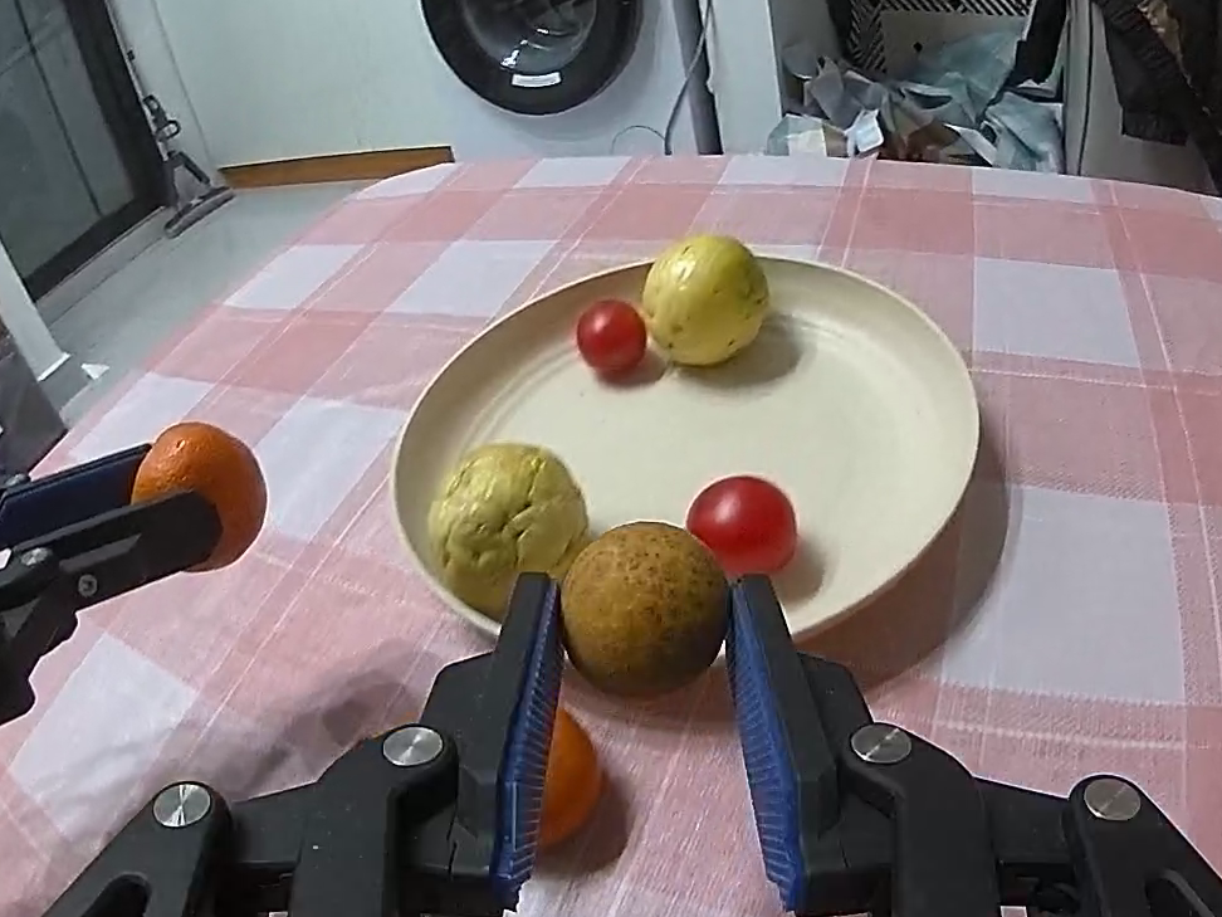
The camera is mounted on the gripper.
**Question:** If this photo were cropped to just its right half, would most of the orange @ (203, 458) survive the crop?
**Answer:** no

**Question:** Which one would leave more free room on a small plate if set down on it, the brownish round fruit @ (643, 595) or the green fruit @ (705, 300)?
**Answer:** the brownish round fruit

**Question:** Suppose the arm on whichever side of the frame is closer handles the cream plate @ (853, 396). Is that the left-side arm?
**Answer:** no

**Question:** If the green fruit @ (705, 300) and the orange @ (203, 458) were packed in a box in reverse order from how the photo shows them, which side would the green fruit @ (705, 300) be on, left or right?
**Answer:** left

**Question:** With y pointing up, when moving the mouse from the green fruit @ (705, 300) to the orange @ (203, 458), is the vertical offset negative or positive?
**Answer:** negative

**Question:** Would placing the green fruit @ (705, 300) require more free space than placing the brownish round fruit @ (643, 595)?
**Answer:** yes

